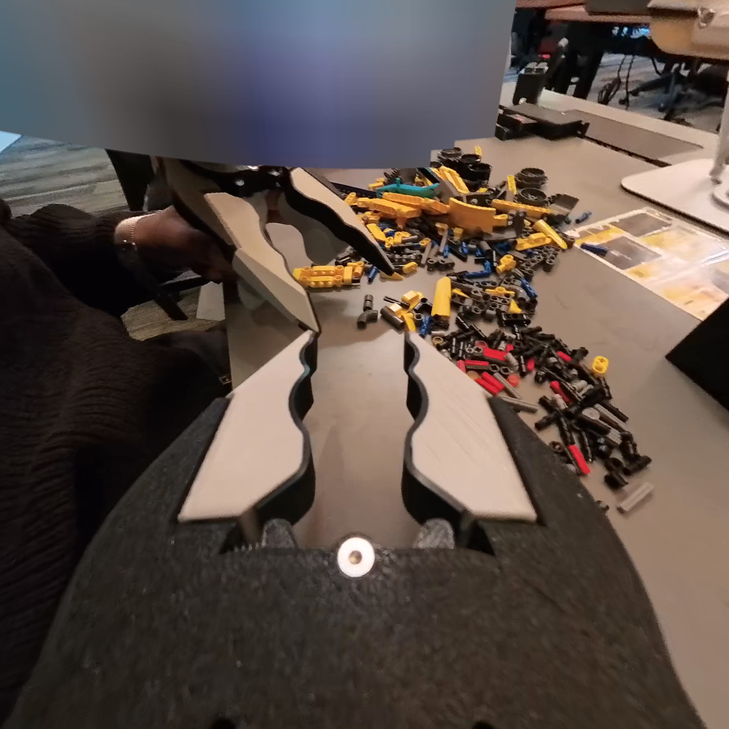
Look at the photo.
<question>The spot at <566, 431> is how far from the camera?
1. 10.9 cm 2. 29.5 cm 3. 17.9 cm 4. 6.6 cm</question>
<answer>3</answer>
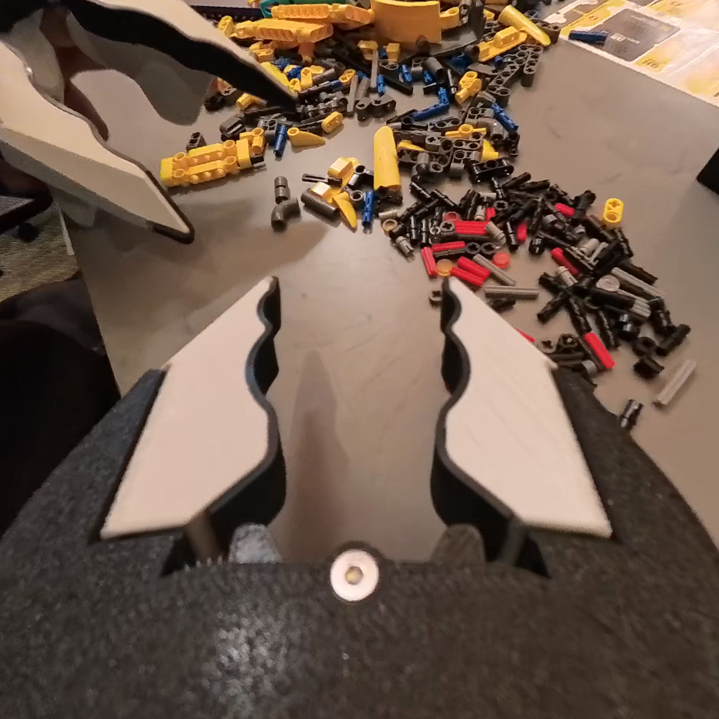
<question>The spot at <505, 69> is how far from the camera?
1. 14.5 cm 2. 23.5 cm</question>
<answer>2</answer>
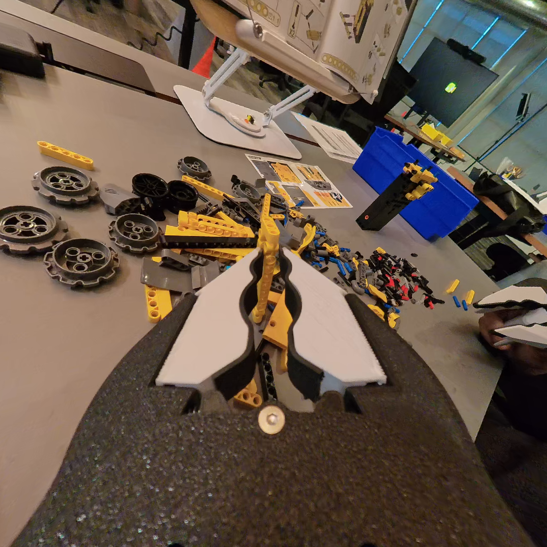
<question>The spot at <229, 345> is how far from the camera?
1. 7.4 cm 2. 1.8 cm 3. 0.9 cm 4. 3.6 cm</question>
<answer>1</answer>
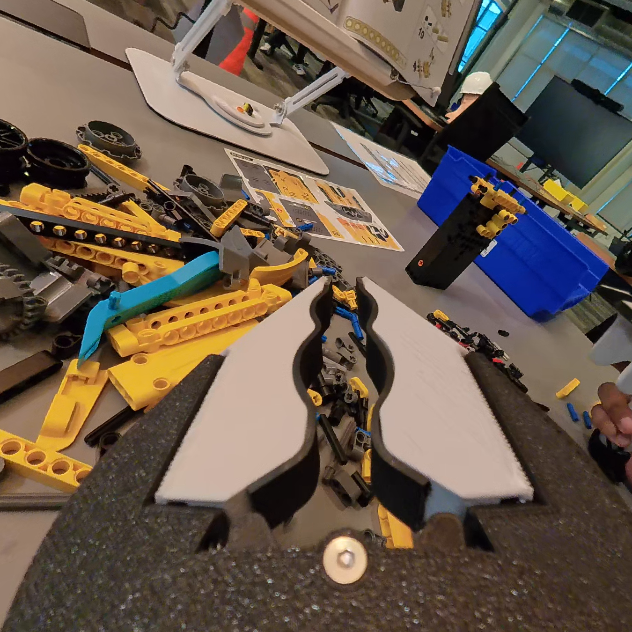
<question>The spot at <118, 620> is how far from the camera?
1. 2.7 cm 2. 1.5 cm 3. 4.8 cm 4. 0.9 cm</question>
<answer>3</answer>
